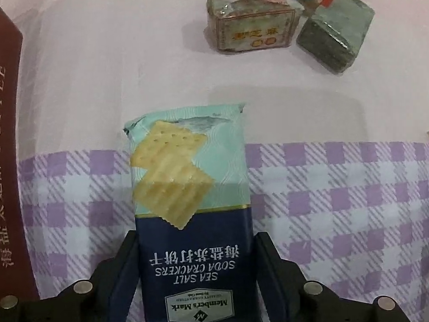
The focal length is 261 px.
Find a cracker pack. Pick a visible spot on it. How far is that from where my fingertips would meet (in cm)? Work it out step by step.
Where the fingertips would meet: pixel (196, 237), depth ≈ 13.1 cm
Cracker pack: pixel (194, 222), depth ≈ 10.7 cm
Forward = object depth − fingertip depth = 10.7 − 13.1 = -2.4 cm
Right of the fingertips ≈ -0.1 cm
Down from the fingertips ≈ -1.3 cm
Total distance = √(forward² + right² + down²) = √((-2.4)² + (-0.1)² + (-1.3)²) = 2.7 cm
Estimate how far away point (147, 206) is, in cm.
11.0
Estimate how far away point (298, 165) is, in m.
0.13
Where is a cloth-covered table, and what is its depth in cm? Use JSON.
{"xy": [323, 120], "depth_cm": 13.3}
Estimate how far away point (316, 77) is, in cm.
13.8
